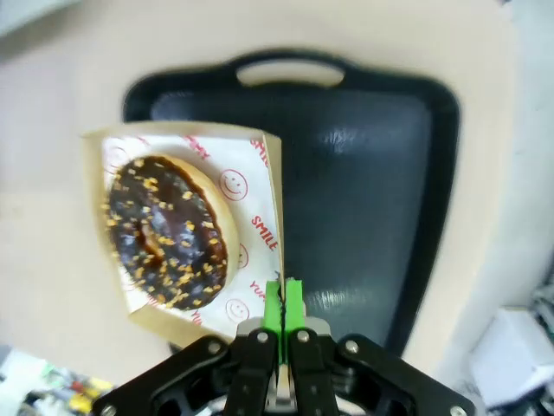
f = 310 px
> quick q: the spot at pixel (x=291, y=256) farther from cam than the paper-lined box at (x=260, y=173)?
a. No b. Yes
b. Yes
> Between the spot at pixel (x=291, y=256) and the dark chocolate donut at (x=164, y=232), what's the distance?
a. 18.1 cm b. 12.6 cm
a. 18.1 cm
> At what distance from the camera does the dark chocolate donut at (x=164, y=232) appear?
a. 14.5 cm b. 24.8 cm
a. 14.5 cm
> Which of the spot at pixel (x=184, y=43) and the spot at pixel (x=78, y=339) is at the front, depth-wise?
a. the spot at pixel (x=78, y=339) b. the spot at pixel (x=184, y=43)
b. the spot at pixel (x=184, y=43)
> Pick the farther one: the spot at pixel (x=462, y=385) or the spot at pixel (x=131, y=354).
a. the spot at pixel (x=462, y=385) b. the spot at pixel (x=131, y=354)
a. the spot at pixel (x=462, y=385)
